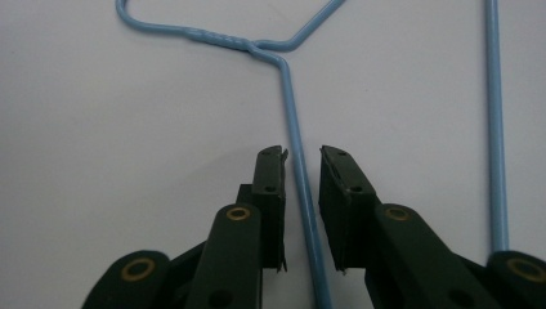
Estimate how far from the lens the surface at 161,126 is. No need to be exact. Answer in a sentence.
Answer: The distance from the camera to the surface at 161,126 comes out to 123 millimeters.
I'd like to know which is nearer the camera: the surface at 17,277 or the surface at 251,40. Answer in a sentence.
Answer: Of the two, the surface at 17,277 and the surface at 251,40, the one nearest the camera is the surface at 17,277.
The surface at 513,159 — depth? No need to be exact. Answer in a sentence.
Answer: From where the picture was taken, the surface at 513,159 is about 118 millimeters away.
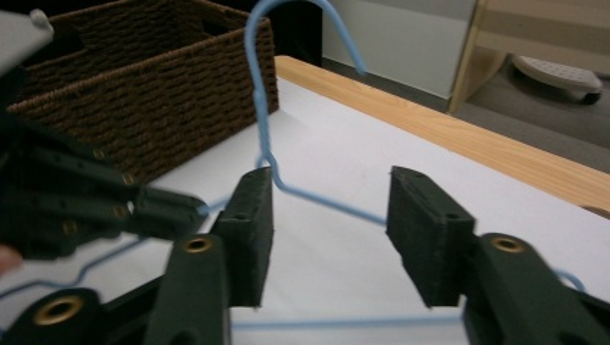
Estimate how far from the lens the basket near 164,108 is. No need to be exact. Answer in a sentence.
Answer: The distance from the camera to the basket near 164,108 comes out to 317 millimeters.
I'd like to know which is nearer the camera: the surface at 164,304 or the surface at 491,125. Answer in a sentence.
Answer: Of the two, the surface at 164,304 and the surface at 491,125, the one nearest the camera is the surface at 164,304.
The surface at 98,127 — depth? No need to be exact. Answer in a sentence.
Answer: From where the picture was taken, the surface at 98,127 is about 282 millimeters away.
